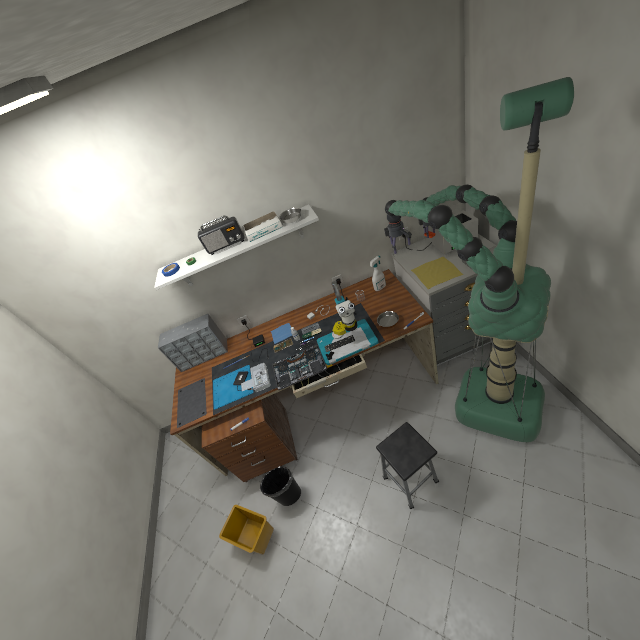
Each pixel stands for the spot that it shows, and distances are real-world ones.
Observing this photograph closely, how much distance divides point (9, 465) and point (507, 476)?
2.862 metres

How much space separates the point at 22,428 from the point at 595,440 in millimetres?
3459

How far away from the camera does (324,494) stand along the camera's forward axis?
2.375 meters

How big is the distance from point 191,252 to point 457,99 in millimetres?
1963

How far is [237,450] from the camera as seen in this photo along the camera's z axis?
2291 millimetres

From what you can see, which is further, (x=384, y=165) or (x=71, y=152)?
(x=384, y=165)

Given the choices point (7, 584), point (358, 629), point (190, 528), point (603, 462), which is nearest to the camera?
point (7, 584)

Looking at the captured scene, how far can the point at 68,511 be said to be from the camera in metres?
1.959

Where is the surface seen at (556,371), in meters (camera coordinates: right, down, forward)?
(1.672, 0.364, 2.352)

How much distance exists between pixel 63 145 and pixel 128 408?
6.712 feet

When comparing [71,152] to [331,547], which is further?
[331,547]

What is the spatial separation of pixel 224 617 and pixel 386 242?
8.929ft

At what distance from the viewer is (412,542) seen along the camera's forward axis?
2.023 metres

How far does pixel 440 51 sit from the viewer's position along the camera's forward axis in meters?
1.906

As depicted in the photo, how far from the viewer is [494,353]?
200.0 centimetres

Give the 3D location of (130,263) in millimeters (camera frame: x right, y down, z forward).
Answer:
(-1230, -367, 2159)

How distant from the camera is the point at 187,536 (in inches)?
96.69

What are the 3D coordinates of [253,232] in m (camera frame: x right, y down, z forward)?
(-0.412, -0.543, 2.063)

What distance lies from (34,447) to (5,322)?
0.801 m

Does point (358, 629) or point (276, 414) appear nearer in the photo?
point (358, 629)

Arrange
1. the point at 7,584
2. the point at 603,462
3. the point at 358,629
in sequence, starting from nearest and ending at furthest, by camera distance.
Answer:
the point at 7,584
the point at 358,629
the point at 603,462

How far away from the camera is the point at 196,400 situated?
2339 mm

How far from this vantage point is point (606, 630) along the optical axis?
1.561 meters
